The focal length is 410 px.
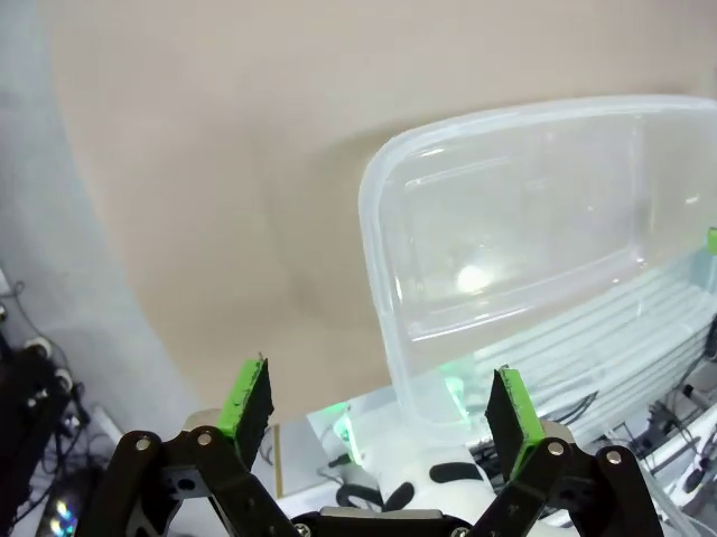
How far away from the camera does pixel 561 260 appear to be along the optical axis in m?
0.344

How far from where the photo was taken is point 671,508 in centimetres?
48.9

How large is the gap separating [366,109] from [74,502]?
1.930 meters

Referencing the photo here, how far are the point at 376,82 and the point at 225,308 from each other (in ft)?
0.666

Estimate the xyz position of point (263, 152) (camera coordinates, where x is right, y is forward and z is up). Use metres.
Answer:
(-0.065, 0.267, 0.084)

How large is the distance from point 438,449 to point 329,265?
0.767ft

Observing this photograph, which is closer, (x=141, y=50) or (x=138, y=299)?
(x=141, y=50)

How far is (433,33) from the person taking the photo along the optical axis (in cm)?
25.5

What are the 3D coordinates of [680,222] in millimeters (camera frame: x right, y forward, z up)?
(373, 362, 61)

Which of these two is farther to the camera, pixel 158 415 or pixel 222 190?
pixel 158 415

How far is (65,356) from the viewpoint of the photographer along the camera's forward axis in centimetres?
117.4

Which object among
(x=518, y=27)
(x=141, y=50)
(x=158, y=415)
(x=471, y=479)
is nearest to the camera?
(x=141, y=50)

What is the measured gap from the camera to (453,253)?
0.321 metres

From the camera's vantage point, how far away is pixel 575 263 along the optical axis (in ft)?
1.143

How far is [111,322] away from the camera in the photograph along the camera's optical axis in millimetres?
1172

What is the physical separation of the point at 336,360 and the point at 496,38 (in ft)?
0.963

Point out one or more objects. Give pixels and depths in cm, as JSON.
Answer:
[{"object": "basket", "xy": [381, 190], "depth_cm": 29.2}]

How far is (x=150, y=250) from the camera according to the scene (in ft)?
0.907
